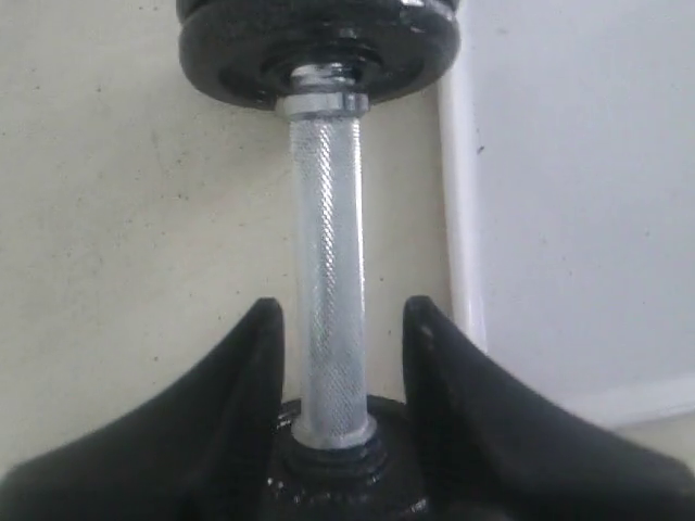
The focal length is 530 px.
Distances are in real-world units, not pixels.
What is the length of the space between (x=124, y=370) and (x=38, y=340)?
0.122ft

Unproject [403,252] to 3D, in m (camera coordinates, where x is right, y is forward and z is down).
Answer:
(0.027, 0.251, 0.008)

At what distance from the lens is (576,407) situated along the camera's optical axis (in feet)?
0.879

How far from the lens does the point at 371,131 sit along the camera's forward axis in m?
0.242

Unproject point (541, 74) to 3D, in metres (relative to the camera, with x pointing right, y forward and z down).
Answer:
(0.091, 0.250, -0.075)

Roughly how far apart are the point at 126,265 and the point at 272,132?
0.278ft

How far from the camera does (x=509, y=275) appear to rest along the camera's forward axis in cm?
25.9

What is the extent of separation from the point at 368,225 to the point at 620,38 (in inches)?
5.80

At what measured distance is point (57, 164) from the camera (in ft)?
0.731

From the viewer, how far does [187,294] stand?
0.235 meters

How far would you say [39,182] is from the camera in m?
0.223

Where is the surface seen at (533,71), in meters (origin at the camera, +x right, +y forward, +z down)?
(0.087, 0.249, -0.076)

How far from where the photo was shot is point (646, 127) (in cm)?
26.0

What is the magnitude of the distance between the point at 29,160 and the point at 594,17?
0.256m

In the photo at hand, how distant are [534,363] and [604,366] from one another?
0.036 meters

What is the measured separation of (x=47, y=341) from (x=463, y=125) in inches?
8.09

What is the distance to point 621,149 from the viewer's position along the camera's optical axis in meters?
0.260

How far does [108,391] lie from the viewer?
0.235 meters

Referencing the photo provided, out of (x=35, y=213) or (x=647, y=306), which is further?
(x=647, y=306)
